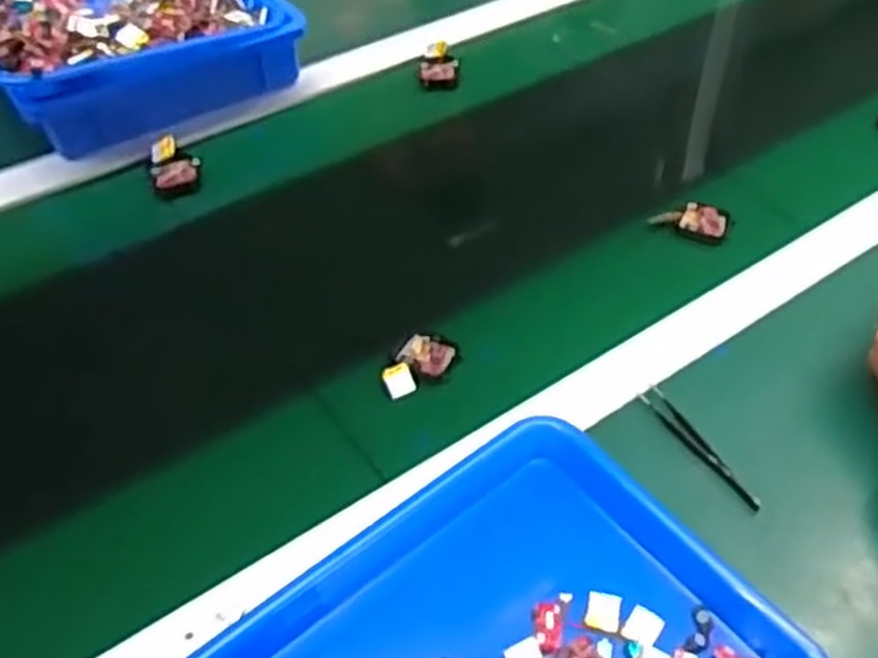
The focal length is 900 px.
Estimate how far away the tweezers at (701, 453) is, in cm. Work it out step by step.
Opposite edges: (646, 390), (756, 512)
Physical size parallel to the image plane ≈ 11.2 cm
Apparent size = sqrt((756 - 646)^2 + (512 - 390)^2) = 164 px
Distance from the camera = focal length * physical size / apparent size = 900 * 11.2 / 164 = 61.5 cm
